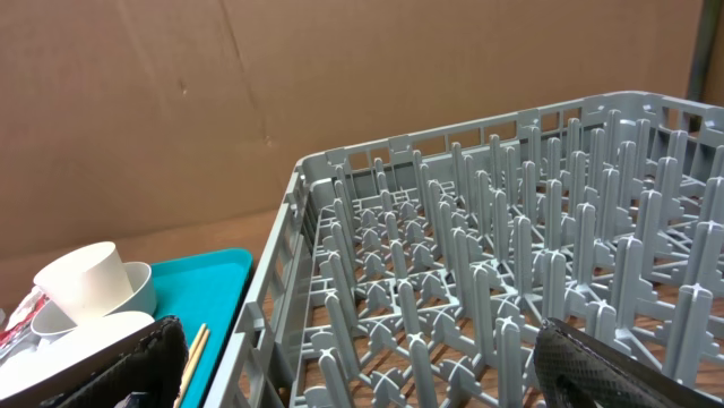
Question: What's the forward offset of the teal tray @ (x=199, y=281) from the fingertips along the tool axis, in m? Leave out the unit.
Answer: 0.321

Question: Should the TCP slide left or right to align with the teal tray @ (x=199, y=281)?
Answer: left

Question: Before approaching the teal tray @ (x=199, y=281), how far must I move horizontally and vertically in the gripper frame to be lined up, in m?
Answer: 0.212 left, then 0.223 down

